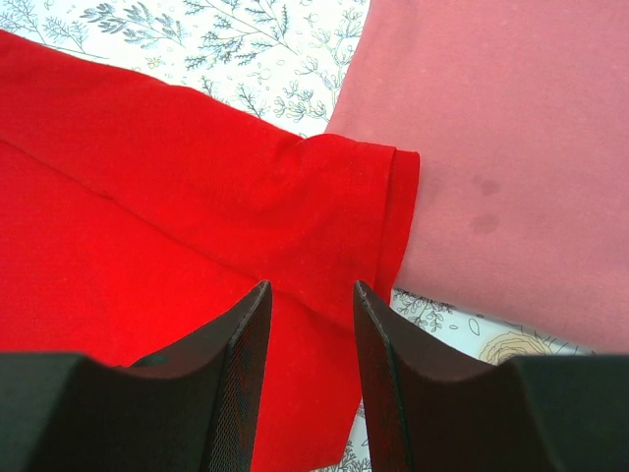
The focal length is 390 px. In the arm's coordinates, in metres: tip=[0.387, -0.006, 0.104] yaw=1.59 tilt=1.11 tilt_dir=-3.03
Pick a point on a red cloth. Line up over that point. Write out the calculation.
Red cloth: at (153, 201)
Going straight down, the gripper lands at: (334, 301)
Offset right in the image ≈ -0.130 m
Offset up in the image ≈ 0.073 m
Image right, in the arm's axes = (cos(yaw), sin(yaw)) = (cos(1.59), sin(1.59)) = (-0.019, 1.000)
Image up, in the arm's axes = (-sin(yaw), cos(yaw)) = (-1.000, -0.019)
Move = offset right * image right + offset up * image up = -0.130 * (-0.019, 1.000) + 0.073 * (-1.000, -0.019) = (-0.071, -0.131) m
Target = tip + move = (0.387, -0.006) + (-0.071, -0.131) = (0.316, -0.137) m
Distance to move = sqrt((-0.071)^2 + (-0.131)^2) = 0.149 m
Lined up before the move (within 0.02 m)? 0.149 >= 0.02, so no
